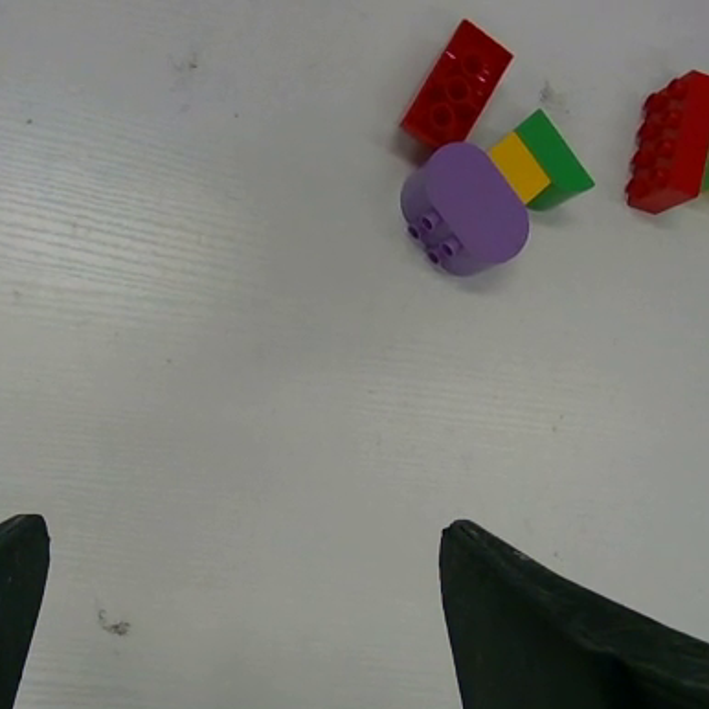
> What's the sideways direction that gets the gripper in line with the purple brick seen at 465,215?
[A] right [B] left
[A] right
> For the green lego seen at 539,133 to come in line with the fixed gripper, does it have to move right?
[A] Yes [B] No
[B] No
